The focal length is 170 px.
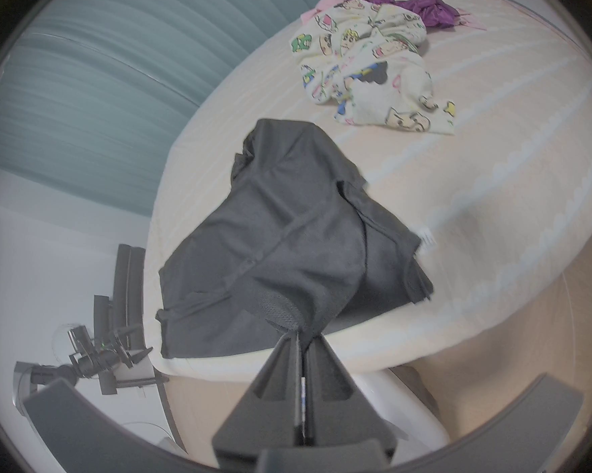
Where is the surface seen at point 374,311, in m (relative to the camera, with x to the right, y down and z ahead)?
(0.068, 0.065, 0.136)

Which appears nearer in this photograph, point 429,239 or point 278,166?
point 429,239

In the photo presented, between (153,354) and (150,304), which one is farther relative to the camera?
(150,304)

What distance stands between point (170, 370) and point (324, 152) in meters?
0.66

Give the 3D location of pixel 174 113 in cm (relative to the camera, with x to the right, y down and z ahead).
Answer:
(-106.5, -108.8, 114.8)

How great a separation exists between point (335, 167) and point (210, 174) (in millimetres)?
360

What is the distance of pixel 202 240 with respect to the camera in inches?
13.23

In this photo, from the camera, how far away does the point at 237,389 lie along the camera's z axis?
2.493 feet

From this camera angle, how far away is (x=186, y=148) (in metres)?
0.71

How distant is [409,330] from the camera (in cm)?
12.1

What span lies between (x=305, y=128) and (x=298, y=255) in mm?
186

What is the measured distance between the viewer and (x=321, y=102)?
23.2 centimetres

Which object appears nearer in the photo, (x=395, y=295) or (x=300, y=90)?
(x=395, y=295)

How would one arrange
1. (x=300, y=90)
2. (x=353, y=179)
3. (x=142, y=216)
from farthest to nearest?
(x=142, y=216), (x=300, y=90), (x=353, y=179)

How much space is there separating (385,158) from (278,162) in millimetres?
154

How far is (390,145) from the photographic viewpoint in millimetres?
170

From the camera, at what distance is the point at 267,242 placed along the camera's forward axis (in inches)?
8.84

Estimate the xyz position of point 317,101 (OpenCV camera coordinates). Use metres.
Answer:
(0.033, -0.216, 0.239)

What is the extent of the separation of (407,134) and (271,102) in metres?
0.32

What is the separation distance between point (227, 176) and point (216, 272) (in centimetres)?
20.4

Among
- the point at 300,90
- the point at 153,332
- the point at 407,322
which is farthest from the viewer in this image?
the point at 153,332

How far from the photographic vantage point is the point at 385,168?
0.17 m

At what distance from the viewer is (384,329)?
13.2cm
